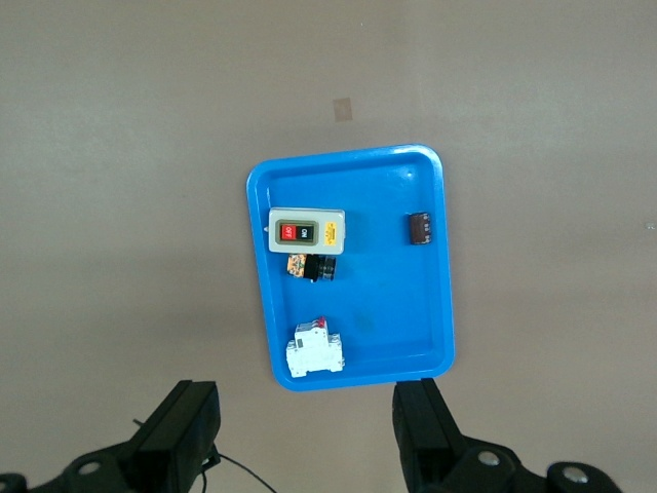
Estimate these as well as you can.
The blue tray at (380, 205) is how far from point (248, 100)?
9.1 in
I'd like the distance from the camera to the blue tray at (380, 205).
22.1 in
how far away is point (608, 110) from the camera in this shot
21.3 in
